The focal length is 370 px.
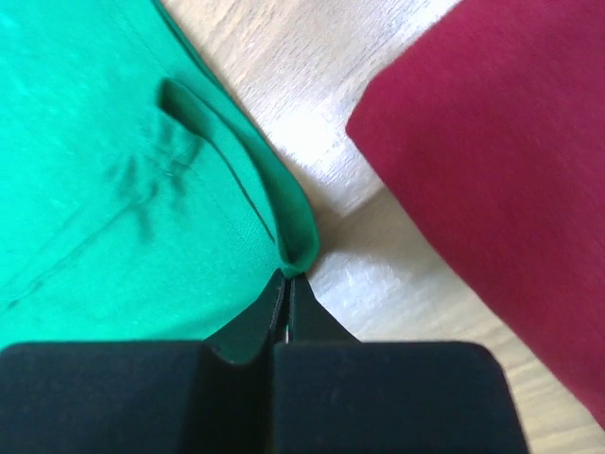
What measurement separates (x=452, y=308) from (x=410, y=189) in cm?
7.2

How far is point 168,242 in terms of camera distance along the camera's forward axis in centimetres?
17.5

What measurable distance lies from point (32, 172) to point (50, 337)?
11.2 centimetres

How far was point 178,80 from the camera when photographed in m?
0.14

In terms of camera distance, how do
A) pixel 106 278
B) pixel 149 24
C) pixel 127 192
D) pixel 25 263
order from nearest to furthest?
1. pixel 149 24
2. pixel 127 192
3. pixel 106 278
4. pixel 25 263

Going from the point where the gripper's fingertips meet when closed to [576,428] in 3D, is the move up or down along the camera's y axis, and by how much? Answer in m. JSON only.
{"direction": "down", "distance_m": 0.064}

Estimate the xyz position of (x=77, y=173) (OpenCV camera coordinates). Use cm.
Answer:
(-10.9, -2.7, 17.7)

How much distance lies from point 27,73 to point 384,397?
206mm

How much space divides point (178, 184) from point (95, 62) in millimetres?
59

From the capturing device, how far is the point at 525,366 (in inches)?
5.93

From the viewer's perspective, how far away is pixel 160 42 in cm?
14.0

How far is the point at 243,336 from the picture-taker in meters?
0.08

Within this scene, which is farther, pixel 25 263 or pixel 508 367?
pixel 25 263

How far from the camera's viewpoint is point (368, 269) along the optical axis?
0.16 m

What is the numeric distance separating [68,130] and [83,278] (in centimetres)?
8.1

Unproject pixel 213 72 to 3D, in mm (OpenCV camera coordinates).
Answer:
(-36, -61, 145)

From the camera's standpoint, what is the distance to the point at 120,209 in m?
0.17

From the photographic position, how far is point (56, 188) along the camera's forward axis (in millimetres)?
187

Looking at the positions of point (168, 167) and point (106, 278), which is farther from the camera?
point (106, 278)

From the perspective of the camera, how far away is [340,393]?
31 mm

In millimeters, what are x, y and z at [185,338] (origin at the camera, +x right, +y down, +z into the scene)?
(-63, 57, 195)

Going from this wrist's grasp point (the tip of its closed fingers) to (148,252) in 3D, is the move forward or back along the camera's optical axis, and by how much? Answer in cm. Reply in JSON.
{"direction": "forward", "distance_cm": 3.1}

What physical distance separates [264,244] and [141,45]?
0.09 meters

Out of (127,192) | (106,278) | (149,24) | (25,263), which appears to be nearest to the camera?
(149,24)

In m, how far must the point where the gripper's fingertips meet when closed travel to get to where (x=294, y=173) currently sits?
0.04

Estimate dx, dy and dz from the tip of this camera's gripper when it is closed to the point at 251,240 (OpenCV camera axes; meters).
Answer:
(-0.016, -0.015, 0.008)

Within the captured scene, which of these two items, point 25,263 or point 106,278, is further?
point 25,263
